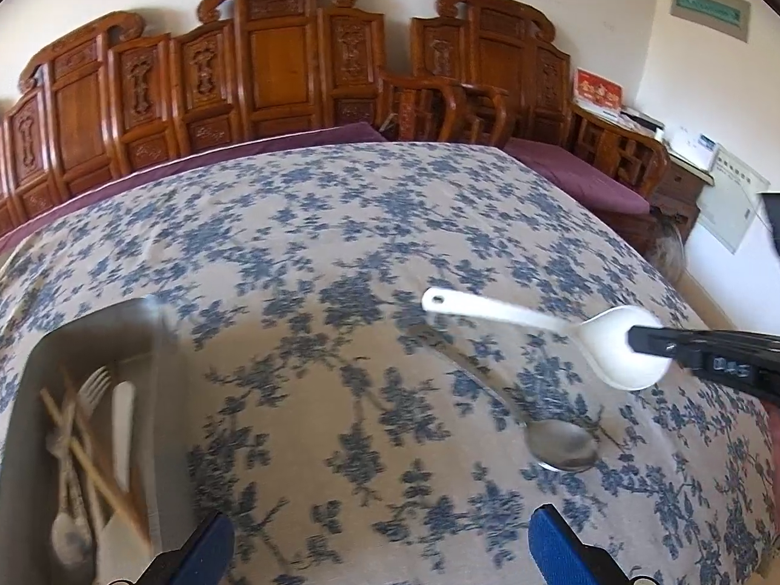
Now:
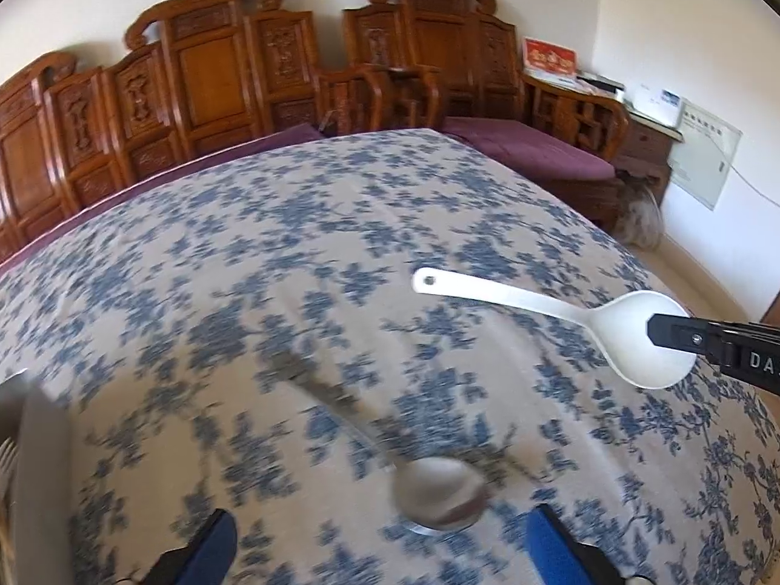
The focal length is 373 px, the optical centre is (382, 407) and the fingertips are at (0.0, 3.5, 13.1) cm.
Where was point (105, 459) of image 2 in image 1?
[235, 396]
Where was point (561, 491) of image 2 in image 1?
[636, 457]
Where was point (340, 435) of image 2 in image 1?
[481, 395]
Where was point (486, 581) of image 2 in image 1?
[594, 516]
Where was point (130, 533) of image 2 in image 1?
[274, 468]
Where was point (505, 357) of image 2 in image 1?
[591, 355]
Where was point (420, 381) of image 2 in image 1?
[534, 363]
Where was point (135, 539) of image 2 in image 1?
[281, 474]
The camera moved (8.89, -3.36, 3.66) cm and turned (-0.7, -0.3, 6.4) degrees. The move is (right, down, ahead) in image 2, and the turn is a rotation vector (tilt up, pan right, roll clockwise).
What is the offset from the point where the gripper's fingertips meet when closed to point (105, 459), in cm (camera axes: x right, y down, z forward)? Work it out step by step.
In image 1: (235, 396)
Lens distortion: too large to triangulate
Depth ≈ 19.7 cm
Right of the camera ≈ -18.5 cm
Down from the camera ≈ 3.5 cm
From the fingertips = (right, down, depth) - fingertips = (-18.5, 3.5, 19.7) - (0.0, 3.5, 13.1) = (-18.5, 0.0, 6.6) cm
Would the fingertips close on that exact spot? no
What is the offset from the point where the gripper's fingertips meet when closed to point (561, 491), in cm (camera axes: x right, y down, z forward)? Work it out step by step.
In image 1: (636, 457)
Lens distortion: too large to triangulate
Depth ≈ 18.5 cm
Right of the camera ≈ 9.8 cm
Down from the camera ≈ 4.7 cm
From the fingertips = (right, down, depth) - fingertips = (9.8, 4.7, 18.5) - (0.0, 3.5, 13.1) = (9.8, 1.2, 5.4) cm
Would the fingertips close on that exact spot? no
